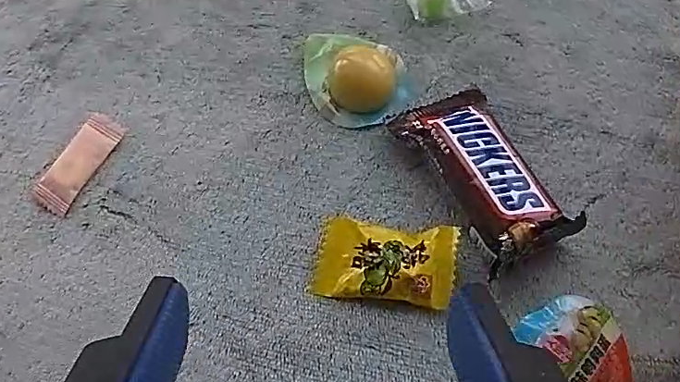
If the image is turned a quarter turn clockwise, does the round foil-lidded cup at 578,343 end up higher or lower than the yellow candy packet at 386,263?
Lower.
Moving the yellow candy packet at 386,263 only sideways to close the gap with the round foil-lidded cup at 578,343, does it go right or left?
Right.
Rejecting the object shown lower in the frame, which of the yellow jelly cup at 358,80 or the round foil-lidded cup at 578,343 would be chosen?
The yellow jelly cup.
